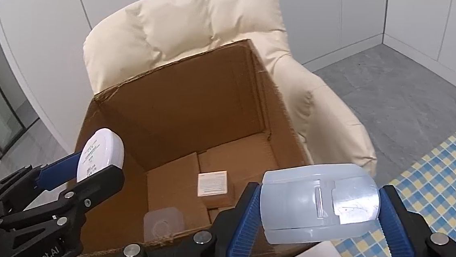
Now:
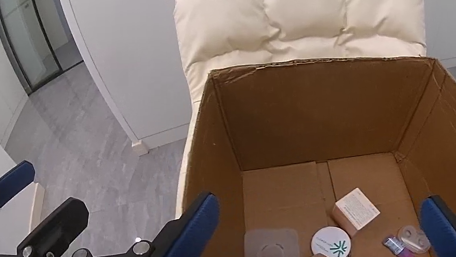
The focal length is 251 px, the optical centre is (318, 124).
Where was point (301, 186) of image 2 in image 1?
[185, 173]
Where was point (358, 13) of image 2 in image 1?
[218, 19]
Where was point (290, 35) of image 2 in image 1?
[169, 54]
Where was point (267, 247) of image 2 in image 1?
[158, 224]
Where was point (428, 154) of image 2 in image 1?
[273, 124]
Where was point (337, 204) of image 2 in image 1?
[200, 179]
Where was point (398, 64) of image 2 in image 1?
[216, 54]
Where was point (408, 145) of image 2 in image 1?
[267, 121]
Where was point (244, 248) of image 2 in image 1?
[144, 227]
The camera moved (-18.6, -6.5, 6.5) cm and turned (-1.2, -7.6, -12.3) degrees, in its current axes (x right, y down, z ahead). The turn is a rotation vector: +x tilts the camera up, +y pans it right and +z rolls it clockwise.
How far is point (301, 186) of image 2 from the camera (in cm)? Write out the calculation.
Match in image 1: (185, 173)
Lens distortion: too large to triangulate
Depth ≈ 40.3 cm
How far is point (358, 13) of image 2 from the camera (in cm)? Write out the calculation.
Match in image 1: (218, 19)
Lens distortion: too large to triangulate
Depth ≈ 47.0 cm
